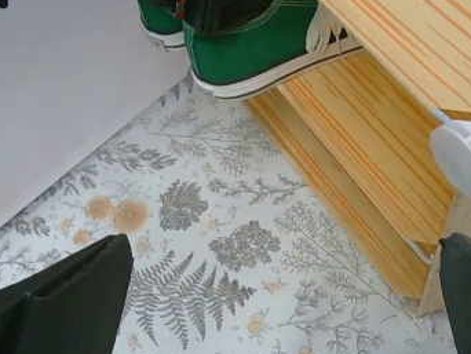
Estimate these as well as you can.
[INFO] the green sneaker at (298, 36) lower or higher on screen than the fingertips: higher
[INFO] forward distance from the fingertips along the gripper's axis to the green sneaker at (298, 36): 299 millimetres
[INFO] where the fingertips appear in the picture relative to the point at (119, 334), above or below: above
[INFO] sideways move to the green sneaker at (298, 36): right 10 millimetres
